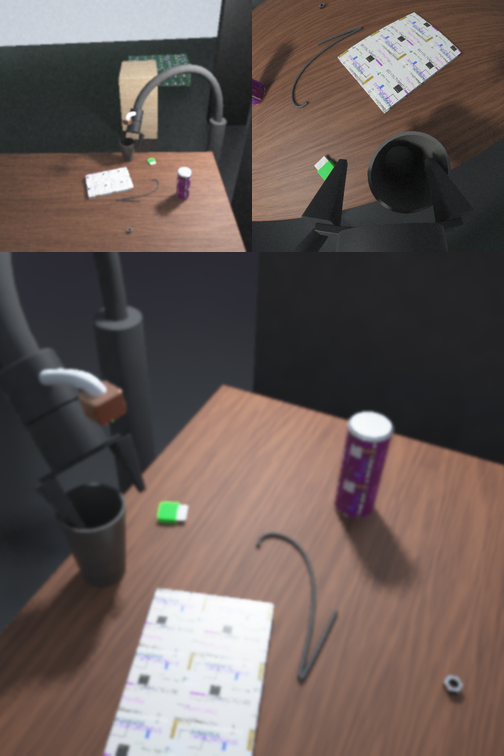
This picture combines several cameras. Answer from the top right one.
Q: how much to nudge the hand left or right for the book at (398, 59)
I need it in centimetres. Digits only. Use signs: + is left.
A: -2.8
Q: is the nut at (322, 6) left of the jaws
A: Yes
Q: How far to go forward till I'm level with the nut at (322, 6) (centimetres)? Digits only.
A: 30.0
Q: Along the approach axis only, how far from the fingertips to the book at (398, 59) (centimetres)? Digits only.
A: 15.8
